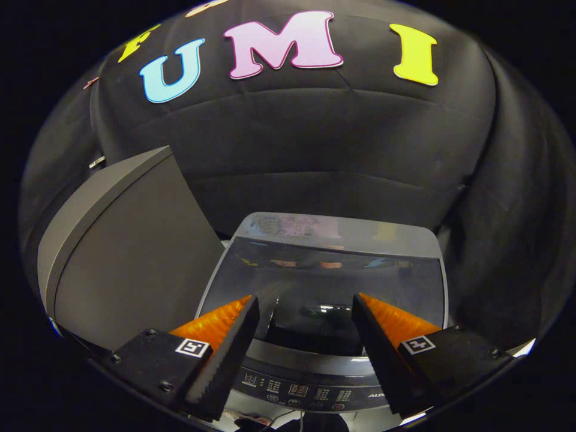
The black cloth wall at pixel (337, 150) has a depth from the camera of 24 inches.
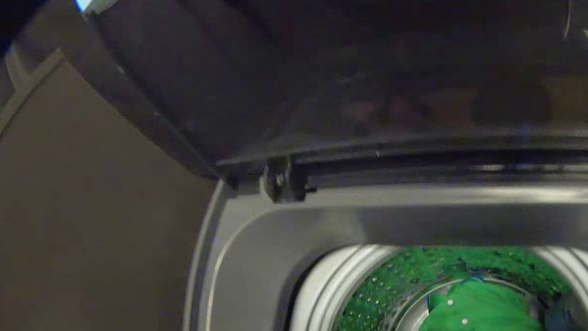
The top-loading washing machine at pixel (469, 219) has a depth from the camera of 7 inches.
